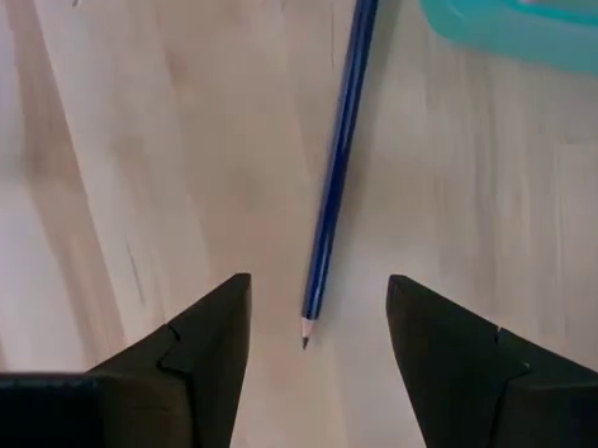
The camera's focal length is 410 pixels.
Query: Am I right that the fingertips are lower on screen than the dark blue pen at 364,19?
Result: Yes.
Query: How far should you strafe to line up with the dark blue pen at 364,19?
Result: Right by 15 millimetres.
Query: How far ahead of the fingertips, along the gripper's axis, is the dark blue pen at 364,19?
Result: 59 millimetres.
